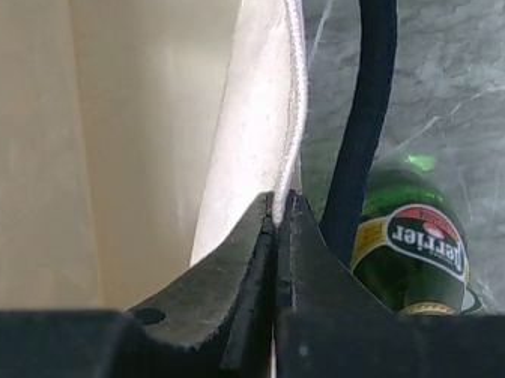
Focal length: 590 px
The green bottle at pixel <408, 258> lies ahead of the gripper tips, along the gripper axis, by 3.1 cm.
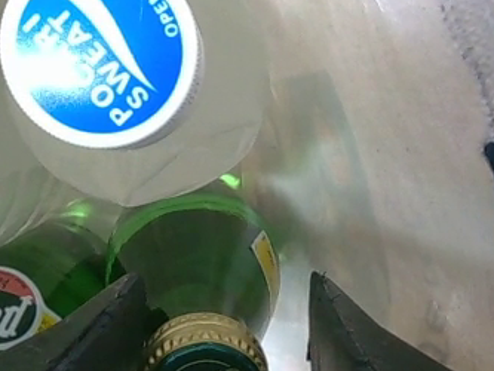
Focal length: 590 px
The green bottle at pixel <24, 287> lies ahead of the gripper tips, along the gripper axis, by 2.5 cm.
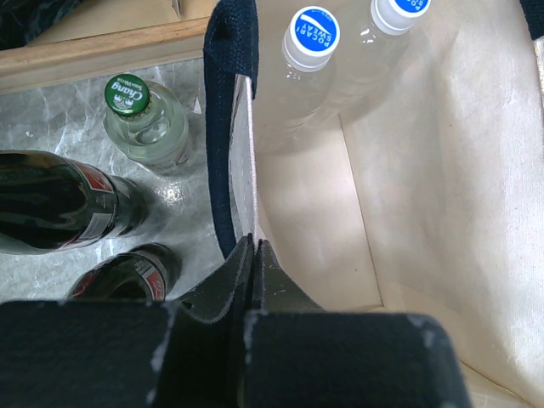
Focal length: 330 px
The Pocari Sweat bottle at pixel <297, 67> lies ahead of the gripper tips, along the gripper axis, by 11.4 cm.
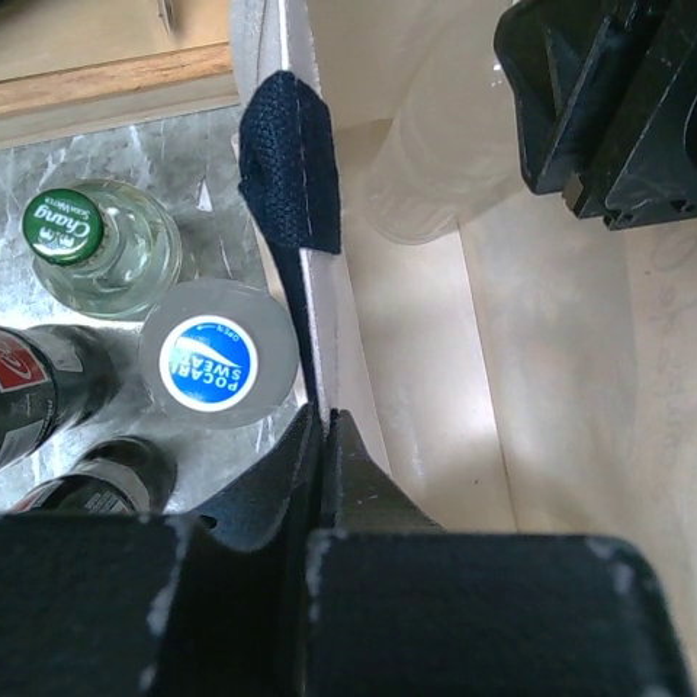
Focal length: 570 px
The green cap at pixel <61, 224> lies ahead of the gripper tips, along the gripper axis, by 7.8 cm.
